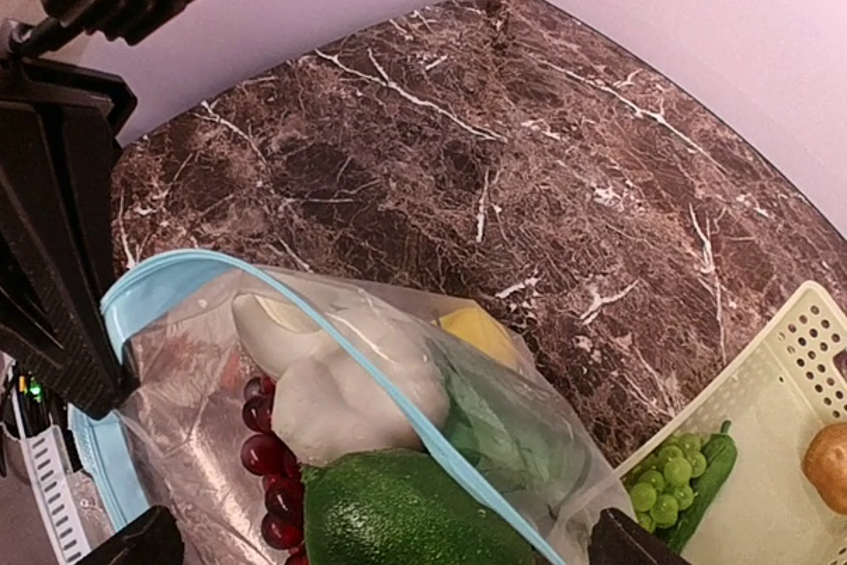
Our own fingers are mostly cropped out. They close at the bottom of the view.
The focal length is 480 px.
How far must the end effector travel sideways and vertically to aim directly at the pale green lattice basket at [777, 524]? 30.6 cm to the right; 18.3 cm down
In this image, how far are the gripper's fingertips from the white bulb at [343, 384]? 9.7 cm
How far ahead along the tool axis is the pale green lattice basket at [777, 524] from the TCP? 9.8 cm
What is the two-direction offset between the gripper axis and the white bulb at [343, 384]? 1.7 cm to the left; 2.4 cm down
